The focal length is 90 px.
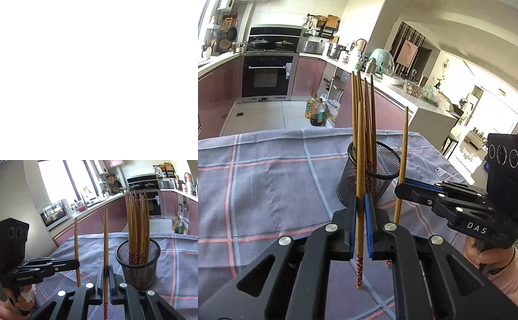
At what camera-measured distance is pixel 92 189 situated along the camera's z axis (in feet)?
6.820

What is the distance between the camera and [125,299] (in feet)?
0.195

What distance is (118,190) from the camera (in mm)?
2347

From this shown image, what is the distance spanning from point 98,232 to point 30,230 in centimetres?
84.3

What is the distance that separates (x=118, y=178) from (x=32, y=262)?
2.980 m

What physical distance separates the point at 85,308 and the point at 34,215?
0.643 meters

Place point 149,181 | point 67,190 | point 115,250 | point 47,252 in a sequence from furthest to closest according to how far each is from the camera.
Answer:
1. point 149,181
2. point 67,190
3. point 47,252
4. point 115,250

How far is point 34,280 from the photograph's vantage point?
0.275ft

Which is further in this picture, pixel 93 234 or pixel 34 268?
pixel 93 234

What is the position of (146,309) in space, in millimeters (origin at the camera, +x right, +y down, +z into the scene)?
(37, 55, 46)

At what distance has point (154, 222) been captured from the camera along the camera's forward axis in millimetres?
1799

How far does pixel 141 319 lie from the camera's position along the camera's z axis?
0.034 meters

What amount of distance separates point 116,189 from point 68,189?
4.911ft

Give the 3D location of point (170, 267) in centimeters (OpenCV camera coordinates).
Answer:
(18.8, 7.0, 17.0)

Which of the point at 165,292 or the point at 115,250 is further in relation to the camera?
the point at 115,250

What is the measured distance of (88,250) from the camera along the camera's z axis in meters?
0.397

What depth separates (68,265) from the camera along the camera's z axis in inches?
5.14

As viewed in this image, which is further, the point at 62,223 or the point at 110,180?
the point at 110,180

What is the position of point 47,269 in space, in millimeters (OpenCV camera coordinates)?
(-73, 40, 106)

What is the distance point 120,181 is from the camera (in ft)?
7.419

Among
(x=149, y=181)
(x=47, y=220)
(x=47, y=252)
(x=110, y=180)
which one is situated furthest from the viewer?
(x=110, y=180)

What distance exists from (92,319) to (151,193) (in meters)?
2.330

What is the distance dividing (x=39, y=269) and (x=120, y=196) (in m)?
2.000
